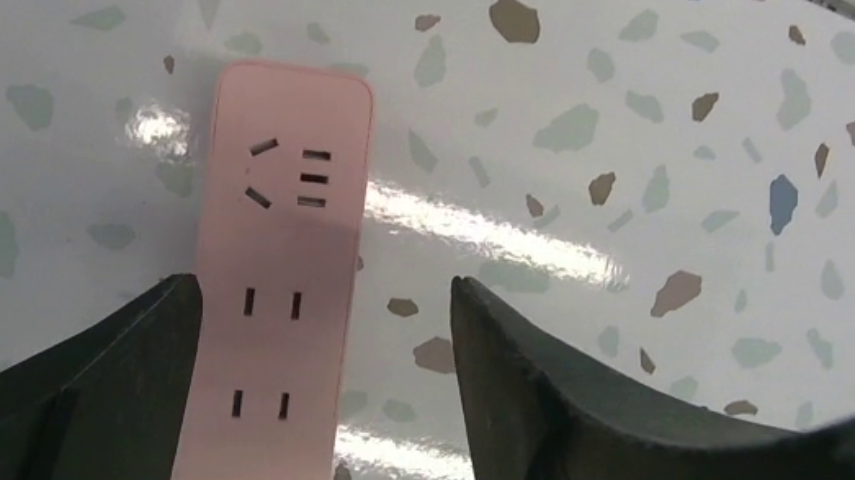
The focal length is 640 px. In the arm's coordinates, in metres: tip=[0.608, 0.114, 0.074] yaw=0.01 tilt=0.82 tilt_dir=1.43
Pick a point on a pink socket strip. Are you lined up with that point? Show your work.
Pink socket strip: at (285, 200)
Going straight down, the gripper lands at: (314, 272)
Gap right in the picture ≈ -0.008 m
Gap up in the picture ≈ 0.019 m
Picture right, in the arm's axes = (cos(yaw), sin(yaw)) = (cos(0.01), sin(0.01)) = (1.000, 0.010)
Picture up, in the arm's axes = (-sin(yaw), cos(yaw)) = (-0.010, 1.000)
Move = gap right * picture right + gap up * picture up = -0.008 * (1.000, 0.010) + 0.019 * (-0.010, 1.000) = (-0.008, 0.019) m
New position = tip + move = (0.608, 0.114) + (-0.008, 0.019) = (0.600, 0.133) m
Length of the move = sqrt((-0.008)^2 + 0.019^2) = 0.021 m
Lined up (within 0.02 m)? 0.021 >= 0.02, so no
